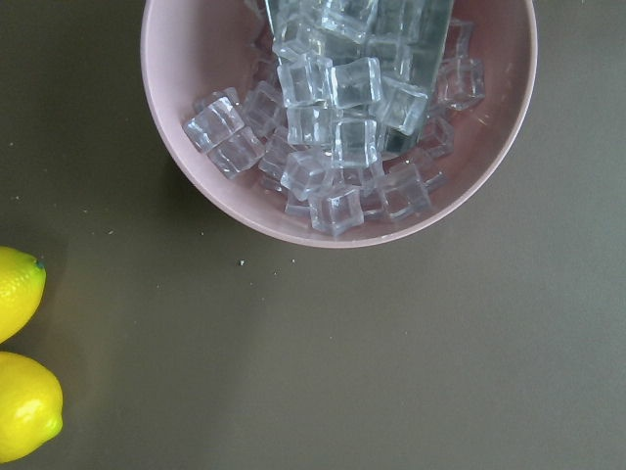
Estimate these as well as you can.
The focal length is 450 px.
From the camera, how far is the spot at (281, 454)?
34cm.
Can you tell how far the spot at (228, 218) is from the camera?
33cm.
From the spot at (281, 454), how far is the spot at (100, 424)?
14cm.
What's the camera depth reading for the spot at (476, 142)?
26cm.
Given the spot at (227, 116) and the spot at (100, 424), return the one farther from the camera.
The spot at (100, 424).
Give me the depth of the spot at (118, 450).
34cm.
